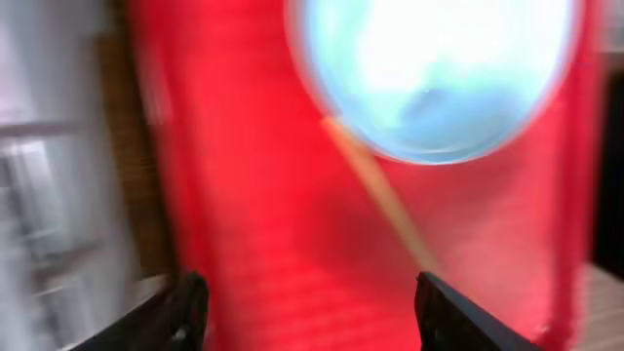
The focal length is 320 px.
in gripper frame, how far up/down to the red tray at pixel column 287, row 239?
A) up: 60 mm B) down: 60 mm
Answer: B
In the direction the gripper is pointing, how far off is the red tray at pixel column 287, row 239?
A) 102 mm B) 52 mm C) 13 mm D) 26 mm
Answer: A
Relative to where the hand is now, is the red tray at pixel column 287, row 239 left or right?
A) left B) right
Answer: A
